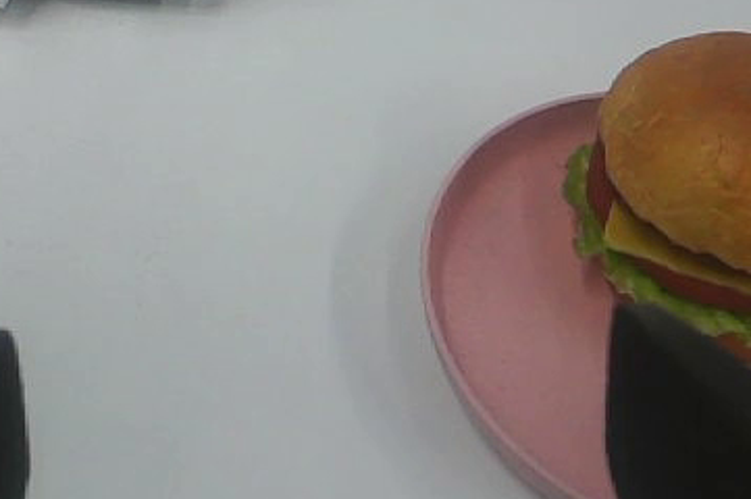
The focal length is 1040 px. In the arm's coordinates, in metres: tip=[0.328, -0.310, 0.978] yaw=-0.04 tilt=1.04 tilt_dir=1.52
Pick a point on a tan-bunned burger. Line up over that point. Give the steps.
Tan-bunned burger: pixel (743, 186)
Spot straight below the gripper: below the image
Gap right in the image: about 0.154 m
Gap up in the image: about 0.160 m
Image right, in the arm's axes = (cos(yaw), sin(yaw)) = (cos(-0.04), sin(-0.04)) = (0.999, -0.040)
Image up, in the arm's axes = (-sin(yaw), cos(yaw)) = (0.040, 0.999)
Move = gap right * image right + gap up * image up = 0.154 * (0.999, -0.040) + 0.160 * (0.040, 0.999) = (0.160, 0.154) m
Goal = tip + move = (0.328, -0.310) + (0.160, 0.154) = (0.488, -0.156) m
Distance to move = sqrt(0.160^2 + 0.154^2) = 0.222 m
Lined up already (within 0.02 m)? 0.222 >= 0.02, so no
